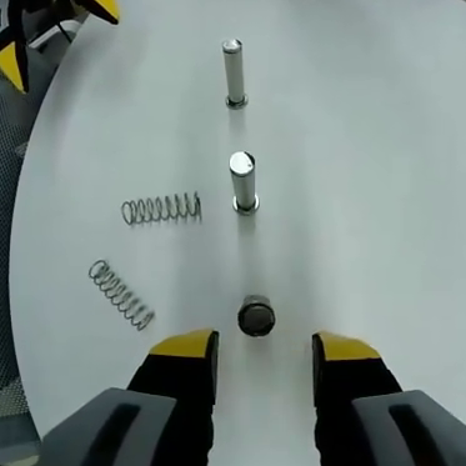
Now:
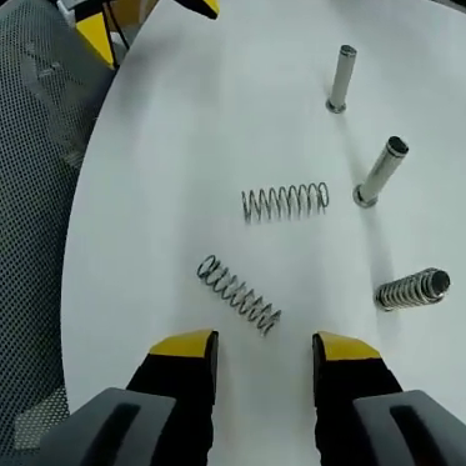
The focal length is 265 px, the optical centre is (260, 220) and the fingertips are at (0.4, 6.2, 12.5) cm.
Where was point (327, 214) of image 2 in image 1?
[204, 221]
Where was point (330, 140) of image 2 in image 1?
[222, 141]
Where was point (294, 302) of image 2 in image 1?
[171, 304]
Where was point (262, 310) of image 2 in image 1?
[138, 310]
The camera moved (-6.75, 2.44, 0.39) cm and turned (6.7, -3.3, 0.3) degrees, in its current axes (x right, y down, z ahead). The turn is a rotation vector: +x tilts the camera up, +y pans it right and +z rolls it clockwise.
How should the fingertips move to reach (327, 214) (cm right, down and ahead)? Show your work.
In image 1: (204, 221)
Lens distortion: small
Corrected for the turn = (204, 221) rotated by (-6.7, 3.3, -0.3) degrees = (220, 252)
Parallax in x = 220 − 327 = -107 px
Pixels from centre = 220 − 260 = -40 px
Depth = (focal length × move right − pixels from centre × move ahead) ÷ parallax = (265 × (-6.75) − (-40) × 0.39) ÷ (-107) = (-1788.75 − (-15.6)) ÷ (-107) = -1773.15 ÷ (-107) = 16.6 cm
Right of the camera = (x − centre x) × depth ÷ focal length = (327 − 260) × 16.6 ÷ 265 = 4.2 cm
Down from the camera = (y − centre y) × depth ÷ focal length = (214 − 220) × 16.6 ÷ 265 = -0.4 cm
Offset = (right, down, depth) − fingertips = (4.2, -0.4, 16.6) − (0.4, 6.2, 12.5) = (3.8, -6.6, 4.1) cm
Is that point where the fingertips would close? no
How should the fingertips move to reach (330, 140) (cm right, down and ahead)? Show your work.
In image 1: (222, 141)
Lens distortion: small
Corrected for the turn = (222, 141) rotated by (-6.7, 3.3, -0.3) degrees = (238, 174)
Parallax in x = 238 − 330 = -92 px
Pixels from centre = 238 − 260 = -22 px
Depth = (focal length × move right − pixels from centre × move ahead) ÷ parallax = (265 × (-6.75) − (-22) × 0.39) ÷ (-92) = (-1788.75 − (-8.58)) ÷ (-92) = -1780.17 ÷ (-92) = 19.3 cm
Right of the camera ≈ 5.4 cm
Down from the camera ≈ -6.2 cm
Offset = (right, down, depth) − fingertips = (5.4, -6.2, 19.3) − (0.4, 6.2, 12.5) = (5.0, -12.4, 6.8) cm
Is that point where the fingertips would close? no
